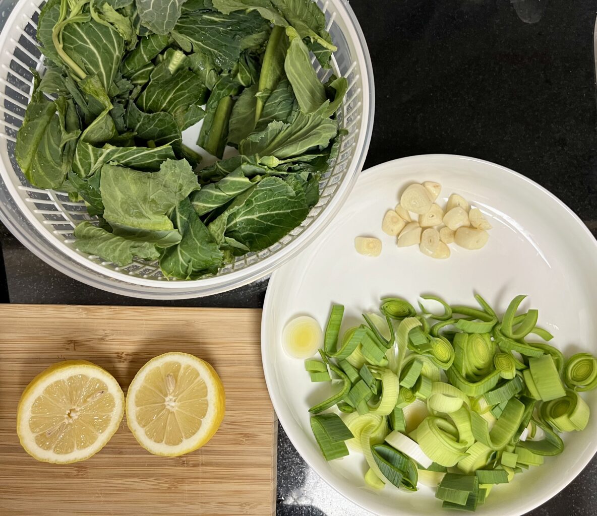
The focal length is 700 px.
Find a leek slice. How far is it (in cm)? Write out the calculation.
Position in the image: (440, 441)
Opposite edges: (421, 422), (459, 460)
Size in pixels = √((459 − 421)² + (460 − 422)²) = 54 px
Physical size ≈ 3.3 cm
Depth = focal length × physical size ÷ size in pixels = 700 × 3.3 ÷ 54 = 42.8 cm
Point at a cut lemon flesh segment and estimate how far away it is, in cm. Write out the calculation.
Position in the image: (69, 411)
Opposite edges: (23, 447), (113, 377)
Size in pixels = √((113 − 23)² + (447 − 377)²) = 114 px
Physical size ≈ 6.9 cm
Depth = focal length × physical size ÷ size in pixels = 700 × 6.9 ÷ 114 = 42.4 cm
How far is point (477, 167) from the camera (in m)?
0.439
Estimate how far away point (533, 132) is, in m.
0.465
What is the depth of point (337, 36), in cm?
40.3
